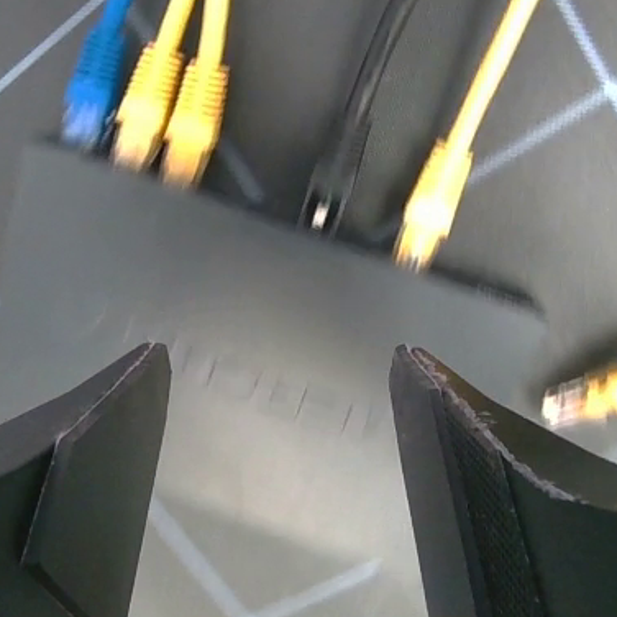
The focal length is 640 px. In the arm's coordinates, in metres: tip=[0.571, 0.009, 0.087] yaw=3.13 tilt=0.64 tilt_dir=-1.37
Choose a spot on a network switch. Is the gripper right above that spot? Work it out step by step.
Network switch: pixel (238, 279)
Spot straight below the gripper: (301, 314)
Offset right in the picture ≈ -0.018 m
Offset up in the picture ≈ 0.010 m
Picture right, in the arm's axes = (cos(yaw), sin(yaw)) = (cos(3.13), sin(3.13)) = (-1.000, 0.012)
Picture up, in the arm's axes = (-sin(yaw), cos(yaw)) = (-0.012, -1.000)
Move = offset right × picture right + offset up × picture up = -0.018 × (-1.000, 0.012) + 0.010 × (-0.012, -1.000) = (0.018, -0.010) m
Target = tip + move = (0.571, 0.009) + (0.018, -0.010) = (0.589, -0.001) m
Distance to move = √(0.018² + (-0.010)²) = 0.021 m
Lined up (within 0.02 m)? 0.021 ≥ 0.02, so no
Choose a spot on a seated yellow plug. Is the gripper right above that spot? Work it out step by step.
Seated yellow plug: pixel (427, 214)
Spot straight below the gripper: (301, 314)
Offset right in the picture ≈ 0.035 m
Offset up in the picture ≈ 0.030 m
Picture right, in the arm's axes = (cos(yaw), sin(yaw)) = (cos(3.13), sin(3.13)) = (-1.000, 0.012)
Picture up, in the arm's axes = (-sin(yaw), cos(yaw)) = (-0.012, -1.000)
Move = offset right × picture right + offset up × picture up = 0.035 × (-1.000, 0.012) + 0.030 × (-0.012, -1.000) = (-0.035, -0.030) m
Target = tip + move = (0.571, 0.009) + (-0.035, -0.030) = (0.536, -0.021) m
Distance to move = √((-0.035)² + (-0.030)²) = 0.046 m
Lined up (within 0.02 m)? 0.046 ≥ 0.02, so no
